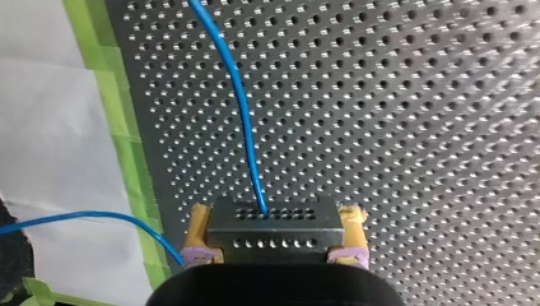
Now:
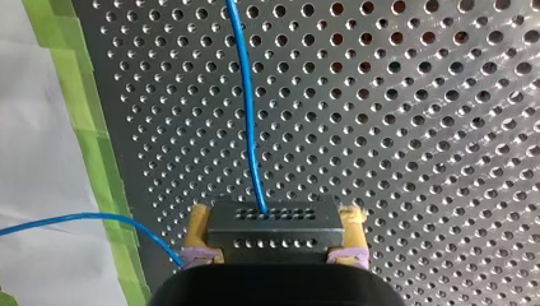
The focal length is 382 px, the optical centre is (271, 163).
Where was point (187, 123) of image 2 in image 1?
[204, 128]
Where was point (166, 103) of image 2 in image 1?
[187, 113]
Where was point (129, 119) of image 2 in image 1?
[157, 126]
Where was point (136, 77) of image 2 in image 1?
[164, 92]
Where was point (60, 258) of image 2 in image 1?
[93, 245]
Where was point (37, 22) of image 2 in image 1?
[85, 50]
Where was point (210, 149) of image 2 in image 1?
[222, 149]
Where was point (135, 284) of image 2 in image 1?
[158, 268]
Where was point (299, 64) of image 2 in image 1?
[291, 82]
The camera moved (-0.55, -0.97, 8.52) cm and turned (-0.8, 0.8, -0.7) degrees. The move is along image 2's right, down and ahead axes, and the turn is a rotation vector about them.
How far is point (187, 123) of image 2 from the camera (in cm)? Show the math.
Match in image 1: (204, 128)
Lens distortion: small
With the camera's turn undone = (204, 128) rotated by (0.8, -0.8, 0.7) degrees = (199, 122)
Shift in x = 199 − 187 = 12 px
Pixels from centre = 199 − 271 = -72 px
Depth = (focal length × move right − pixels from centre × move ahead) / shift = (382 × (-0.55) − (-72) × 8.52) / 12 = (-210.1 − (-613.44)) / 12 = 403.34 / 12 = 33.6 cm
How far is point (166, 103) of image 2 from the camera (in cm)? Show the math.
Match in image 1: (187, 113)
Lens distortion: small
With the camera's turn undone = (187, 113) rotated by (0.8, -0.8, 0.7) degrees = (182, 106)
Shift in x = 182 − 166 = 16 px
Pixels from centre = 182 − 271 = -89 px
Depth = (focal length × move right − pixels from centre × move ahead) / shift = (382 × (-0.55) − (-89) × 8.52) / 16 = (-210.1 − (-758.28)) / 16 = 548.18 / 16 = 34.3 cm
